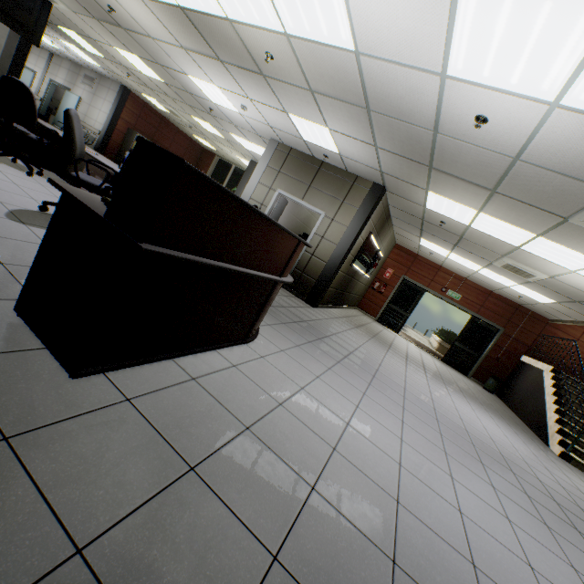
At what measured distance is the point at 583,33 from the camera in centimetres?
196

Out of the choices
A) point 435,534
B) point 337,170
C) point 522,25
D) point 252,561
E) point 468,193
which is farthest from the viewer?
point 337,170

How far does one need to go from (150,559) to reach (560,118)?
4157 mm

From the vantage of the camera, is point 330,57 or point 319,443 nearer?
point 319,443

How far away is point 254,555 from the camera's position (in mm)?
1146

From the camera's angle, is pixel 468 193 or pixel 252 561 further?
pixel 468 193

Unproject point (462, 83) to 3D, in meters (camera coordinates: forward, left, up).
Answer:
(2.87, -1.67, 2.05)

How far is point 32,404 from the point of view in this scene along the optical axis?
1.23 meters

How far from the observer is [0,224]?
2.57 meters

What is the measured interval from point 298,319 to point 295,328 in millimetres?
703

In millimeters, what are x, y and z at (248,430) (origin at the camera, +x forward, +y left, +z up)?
(1804, 268, -854)

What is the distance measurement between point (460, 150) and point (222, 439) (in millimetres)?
4410

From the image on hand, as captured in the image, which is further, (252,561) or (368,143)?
(368,143)

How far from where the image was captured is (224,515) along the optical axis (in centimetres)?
123

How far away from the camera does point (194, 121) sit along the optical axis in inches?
444

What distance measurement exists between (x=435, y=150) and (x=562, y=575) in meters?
4.62

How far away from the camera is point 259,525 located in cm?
127

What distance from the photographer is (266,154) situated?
7953 millimetres

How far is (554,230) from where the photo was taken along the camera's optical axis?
453 centimetres

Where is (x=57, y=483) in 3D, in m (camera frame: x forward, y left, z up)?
(1.02, 0.82, -0.67)

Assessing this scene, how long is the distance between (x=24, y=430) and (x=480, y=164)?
5.10m

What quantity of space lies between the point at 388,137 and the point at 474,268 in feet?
21.8

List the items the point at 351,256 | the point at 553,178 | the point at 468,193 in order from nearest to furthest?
the point at 553,178, the point at 468,193, the point at 351,256
